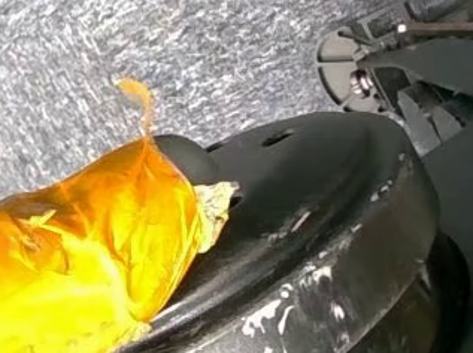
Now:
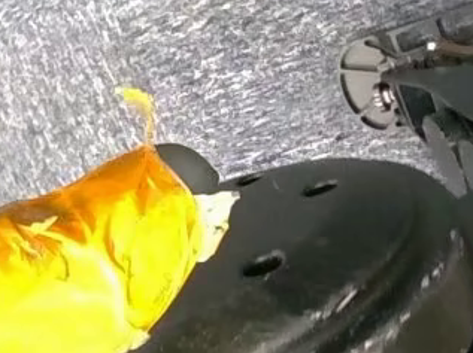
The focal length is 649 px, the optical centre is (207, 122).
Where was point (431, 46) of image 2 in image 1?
[402, 29]
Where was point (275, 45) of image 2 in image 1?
[251, 47]
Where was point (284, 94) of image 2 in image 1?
[266, 94]
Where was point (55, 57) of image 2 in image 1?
[38, 84]
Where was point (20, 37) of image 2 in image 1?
[1, 69]
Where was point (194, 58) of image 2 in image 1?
[174, 69]
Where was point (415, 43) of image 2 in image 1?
[387, 29]
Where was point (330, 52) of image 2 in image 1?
[306, 48]
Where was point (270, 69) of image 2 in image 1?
[250, 71]
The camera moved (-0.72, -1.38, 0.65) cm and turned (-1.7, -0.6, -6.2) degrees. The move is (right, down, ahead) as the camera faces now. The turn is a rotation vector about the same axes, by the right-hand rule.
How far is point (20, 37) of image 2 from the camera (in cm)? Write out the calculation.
In image 1: (1, 69)
Lens distortion: small
Corrected for the turn = (1, 69) rotated by (1.7, 0.6, 6.2) degrees = (16, 28)
Shift in y = 28 − 37 = -9 px, too small to triangulate
Depth ≈ 83.8 cm
